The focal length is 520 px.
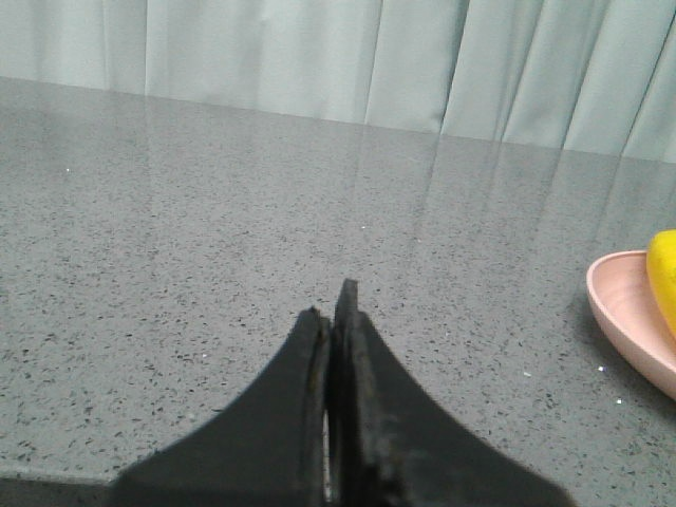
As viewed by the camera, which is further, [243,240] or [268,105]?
[268,105]

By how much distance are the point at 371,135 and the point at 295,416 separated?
0.643 meters

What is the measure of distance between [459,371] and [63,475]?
0.172 m

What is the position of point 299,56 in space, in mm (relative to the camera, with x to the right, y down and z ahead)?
(-55, -241, 722)

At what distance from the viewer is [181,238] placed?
13.67 inches

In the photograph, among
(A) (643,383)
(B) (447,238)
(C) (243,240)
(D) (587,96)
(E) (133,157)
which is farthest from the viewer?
(D) (587,96)

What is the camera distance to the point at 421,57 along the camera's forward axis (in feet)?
2.376

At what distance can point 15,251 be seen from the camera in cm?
30.3

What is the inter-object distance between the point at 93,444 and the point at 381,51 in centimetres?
64.0

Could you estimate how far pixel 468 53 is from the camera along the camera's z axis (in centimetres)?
72.3

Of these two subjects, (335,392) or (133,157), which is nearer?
(335,392)

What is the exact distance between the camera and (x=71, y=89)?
71.0 centimetres

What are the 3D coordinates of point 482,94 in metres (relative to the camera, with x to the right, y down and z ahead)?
(0.206, -0.195, 0.749)

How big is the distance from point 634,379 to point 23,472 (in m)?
0.273

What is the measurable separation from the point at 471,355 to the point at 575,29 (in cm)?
62.3

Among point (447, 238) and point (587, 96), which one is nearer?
point (447, 238)

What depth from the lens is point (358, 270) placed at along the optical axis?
1.101 ft

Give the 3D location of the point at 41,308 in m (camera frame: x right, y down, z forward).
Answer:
(-0.146, 0.039, 0.257)

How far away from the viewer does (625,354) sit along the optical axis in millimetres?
265

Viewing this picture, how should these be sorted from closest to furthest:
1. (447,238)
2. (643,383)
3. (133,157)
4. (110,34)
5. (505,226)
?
1. (643,383)
2. (447,238)
3. (505,226)
4. (133,157)
5. (110,34)

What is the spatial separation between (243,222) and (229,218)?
0.011m

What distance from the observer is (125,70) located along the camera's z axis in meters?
0.721

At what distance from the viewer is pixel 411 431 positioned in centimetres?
7.0
